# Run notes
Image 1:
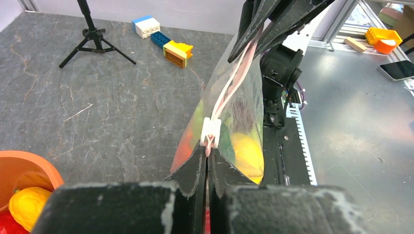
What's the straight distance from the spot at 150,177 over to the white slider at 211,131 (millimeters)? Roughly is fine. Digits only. 313
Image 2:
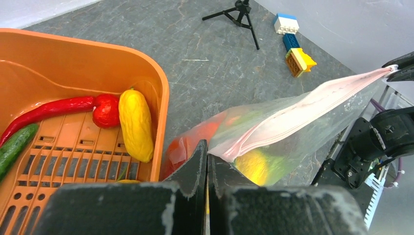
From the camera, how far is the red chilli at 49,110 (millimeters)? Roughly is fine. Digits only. 354
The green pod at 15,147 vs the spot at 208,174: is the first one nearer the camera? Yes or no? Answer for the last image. no
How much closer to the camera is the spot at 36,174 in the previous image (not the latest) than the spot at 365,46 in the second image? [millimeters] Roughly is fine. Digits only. 365
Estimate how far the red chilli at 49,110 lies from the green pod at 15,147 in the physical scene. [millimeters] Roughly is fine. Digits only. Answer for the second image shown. 72
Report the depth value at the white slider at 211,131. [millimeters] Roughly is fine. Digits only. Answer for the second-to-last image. 133
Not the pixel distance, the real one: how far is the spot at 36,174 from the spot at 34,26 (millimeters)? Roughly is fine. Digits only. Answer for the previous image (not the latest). 582
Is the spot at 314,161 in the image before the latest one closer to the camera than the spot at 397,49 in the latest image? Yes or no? yes
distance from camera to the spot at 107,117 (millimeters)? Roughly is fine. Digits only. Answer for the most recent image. 342
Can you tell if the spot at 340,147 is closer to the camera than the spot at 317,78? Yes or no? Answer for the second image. yes
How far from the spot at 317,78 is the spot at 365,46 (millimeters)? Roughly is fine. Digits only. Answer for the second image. 192
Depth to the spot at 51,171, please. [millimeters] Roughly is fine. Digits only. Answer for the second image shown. 335
